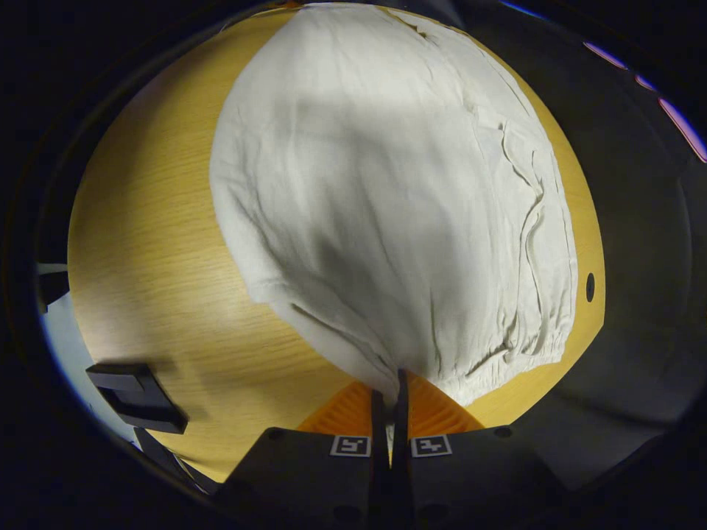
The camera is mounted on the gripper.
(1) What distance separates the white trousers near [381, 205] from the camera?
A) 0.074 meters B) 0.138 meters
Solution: B
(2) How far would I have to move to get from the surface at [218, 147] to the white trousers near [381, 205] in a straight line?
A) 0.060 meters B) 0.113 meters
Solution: B
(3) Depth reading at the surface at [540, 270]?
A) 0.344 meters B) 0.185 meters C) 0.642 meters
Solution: B
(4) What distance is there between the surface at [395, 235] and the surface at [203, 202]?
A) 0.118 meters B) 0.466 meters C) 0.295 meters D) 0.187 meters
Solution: A
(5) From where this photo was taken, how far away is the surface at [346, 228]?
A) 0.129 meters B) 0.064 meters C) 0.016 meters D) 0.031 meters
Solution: A
